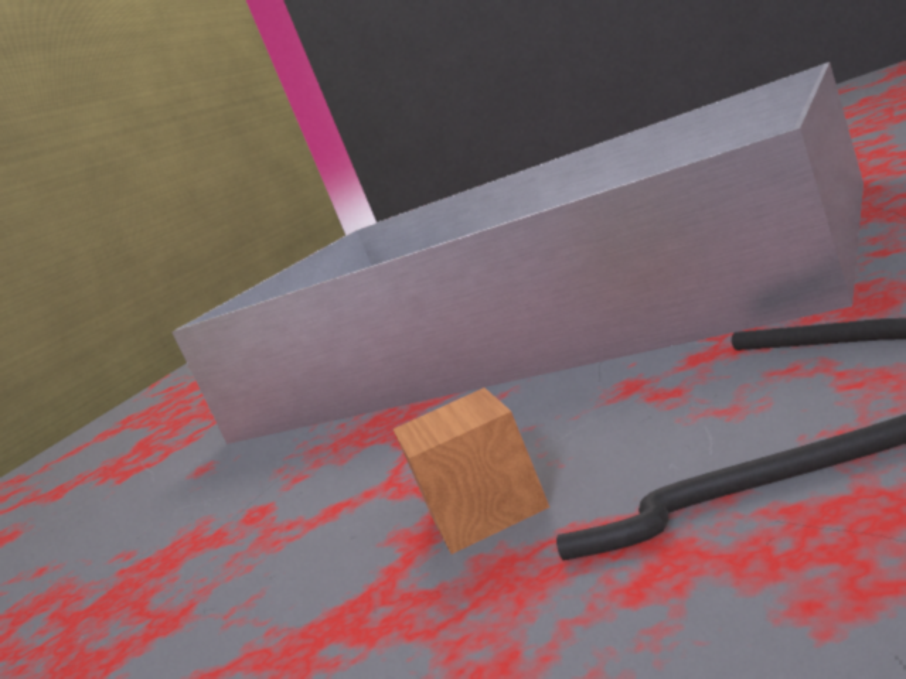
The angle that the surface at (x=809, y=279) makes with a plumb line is 0 degrees.
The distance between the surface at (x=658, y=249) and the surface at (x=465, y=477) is 0.126 m.
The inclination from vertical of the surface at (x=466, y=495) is 0 degrees.
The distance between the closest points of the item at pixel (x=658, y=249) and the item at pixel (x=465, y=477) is 0.085 m.
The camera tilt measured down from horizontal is 13 degrees.
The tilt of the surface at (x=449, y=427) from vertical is 90 degrees.
